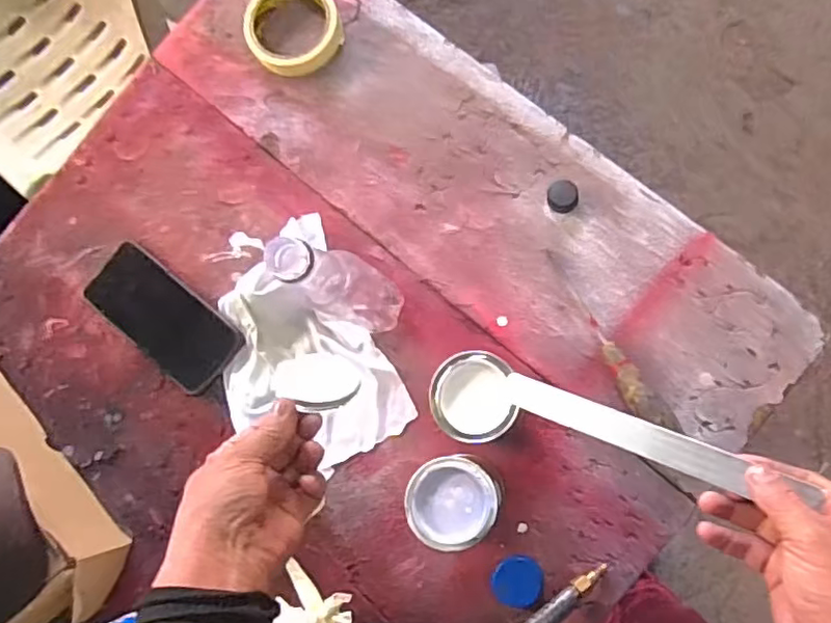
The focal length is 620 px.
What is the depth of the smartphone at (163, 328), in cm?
61.7
